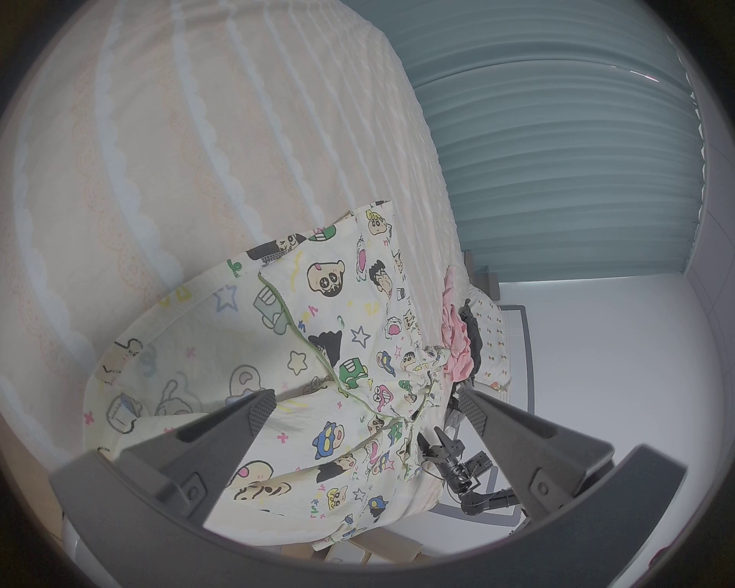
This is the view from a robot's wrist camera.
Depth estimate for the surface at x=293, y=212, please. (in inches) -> 7.0 inches
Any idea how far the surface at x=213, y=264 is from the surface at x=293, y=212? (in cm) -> 9.1 centimetres
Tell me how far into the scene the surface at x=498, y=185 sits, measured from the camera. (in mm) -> 1081 millimetres
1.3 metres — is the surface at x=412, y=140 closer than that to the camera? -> yes
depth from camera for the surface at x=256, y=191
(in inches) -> 5.8 inches
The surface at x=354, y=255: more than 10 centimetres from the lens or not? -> yes
